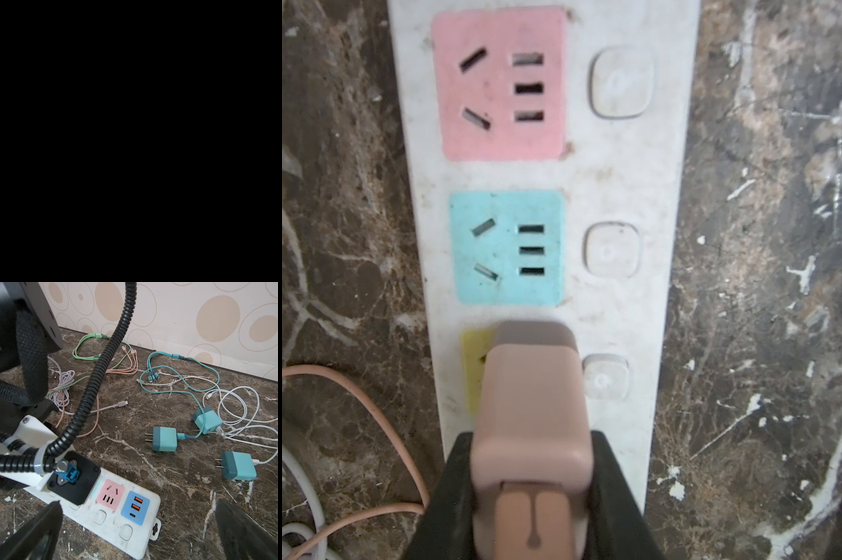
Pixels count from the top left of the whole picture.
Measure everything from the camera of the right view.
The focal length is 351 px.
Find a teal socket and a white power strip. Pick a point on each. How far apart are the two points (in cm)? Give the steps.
Teal socket: at (505, 246), depth ≈ 10.5 cm
White power strip: at (628, 181), depth ≈ 9.6 cm
Difference in the image plane ≈ 3.8 cm
Depth difference = 10.5 - 9.6 = 0.9 cm
Straight-line distance = sqrt(difference in the image plane^2 + depth difference^2) = sqrt(3.8^2 + 0.9^2) = 3.9 cm
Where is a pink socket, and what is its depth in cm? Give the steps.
Pixel: (497, 85)
Opposite edges: (437, 85), (563, 83)
Size in the image = sqrt((563 - 437)^2 + (85 - 83)^2) = 126 px
Actual size ≈ 3.3 cm
Depth = focal length * actual size / size in the image = 351 * 3.3 / 126 = 9.2 cm
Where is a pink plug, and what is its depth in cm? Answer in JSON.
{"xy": [531, 397], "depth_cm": 8.0}
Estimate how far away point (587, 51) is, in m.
0.087
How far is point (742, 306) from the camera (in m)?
0.138
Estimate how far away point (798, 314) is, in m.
0.138
